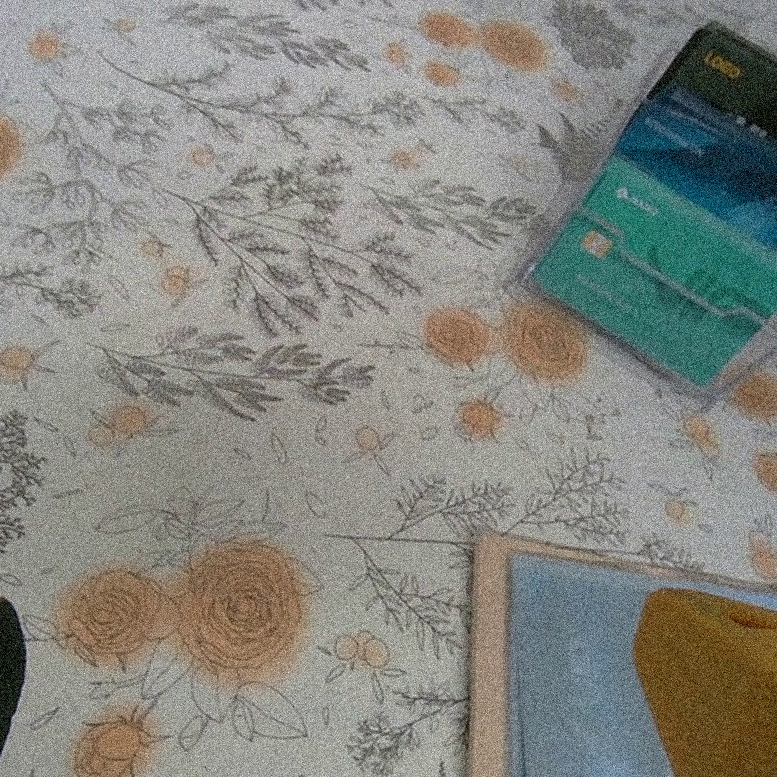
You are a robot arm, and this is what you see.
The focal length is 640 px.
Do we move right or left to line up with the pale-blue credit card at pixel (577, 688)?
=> right
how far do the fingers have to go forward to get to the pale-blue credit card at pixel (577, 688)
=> 3.4in
